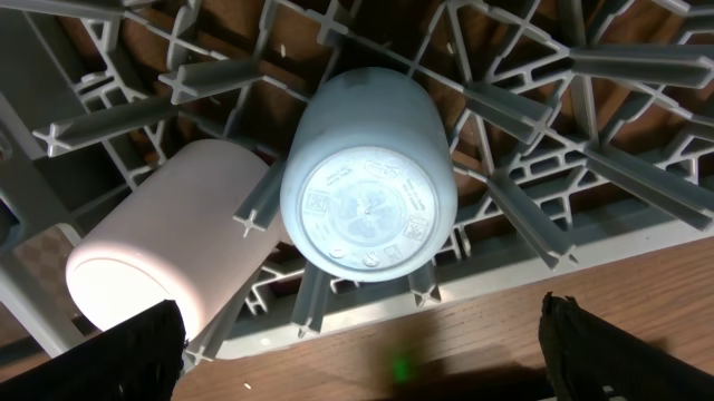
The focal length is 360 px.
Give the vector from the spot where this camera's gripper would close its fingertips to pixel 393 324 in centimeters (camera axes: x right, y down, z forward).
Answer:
(3.0, 6.0, 17.6)

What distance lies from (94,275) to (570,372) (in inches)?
6.00

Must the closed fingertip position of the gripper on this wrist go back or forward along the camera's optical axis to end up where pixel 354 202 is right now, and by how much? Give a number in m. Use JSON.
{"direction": "forward", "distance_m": 0.021}

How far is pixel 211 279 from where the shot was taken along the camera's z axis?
0.458 ft

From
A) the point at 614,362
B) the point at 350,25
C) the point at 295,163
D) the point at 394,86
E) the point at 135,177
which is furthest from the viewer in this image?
the point at 135,177

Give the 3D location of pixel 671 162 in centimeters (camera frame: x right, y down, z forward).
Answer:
(17.2, -2.0, 19.4)

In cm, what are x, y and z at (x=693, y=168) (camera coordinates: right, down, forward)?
(18.7, -1.6, 19.7)

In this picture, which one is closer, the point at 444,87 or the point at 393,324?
the point at 444,87

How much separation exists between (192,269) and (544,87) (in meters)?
0.186

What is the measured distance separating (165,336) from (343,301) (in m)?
0.155

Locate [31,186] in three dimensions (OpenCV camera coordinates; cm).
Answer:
(-14.7, -0.6, 16.4)

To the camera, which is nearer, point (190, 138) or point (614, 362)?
point (614, 362)

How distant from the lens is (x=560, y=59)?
0.584 feet

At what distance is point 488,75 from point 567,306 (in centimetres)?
13.4

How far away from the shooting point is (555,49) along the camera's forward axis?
177 millimetres

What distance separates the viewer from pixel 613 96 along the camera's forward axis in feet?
0.629

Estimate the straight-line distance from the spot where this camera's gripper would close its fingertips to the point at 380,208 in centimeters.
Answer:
3.9

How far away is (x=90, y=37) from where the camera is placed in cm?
19.9

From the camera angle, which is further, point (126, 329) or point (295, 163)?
point (295, 163)

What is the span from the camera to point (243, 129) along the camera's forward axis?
21.5 cm

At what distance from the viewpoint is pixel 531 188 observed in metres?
0.211

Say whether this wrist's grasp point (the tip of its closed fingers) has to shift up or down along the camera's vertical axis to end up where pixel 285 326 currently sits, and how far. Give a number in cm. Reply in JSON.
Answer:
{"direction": "down", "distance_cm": 4.9}

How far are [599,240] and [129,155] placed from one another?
278 mm

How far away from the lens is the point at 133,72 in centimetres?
20.4

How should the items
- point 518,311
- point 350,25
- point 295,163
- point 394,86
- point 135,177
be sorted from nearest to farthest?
point 295,163 < point 394,86 < point 350,25 < point 135,177 < point 518,311

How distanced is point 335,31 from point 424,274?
120 millimetres

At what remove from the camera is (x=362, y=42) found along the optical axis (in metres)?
0.180
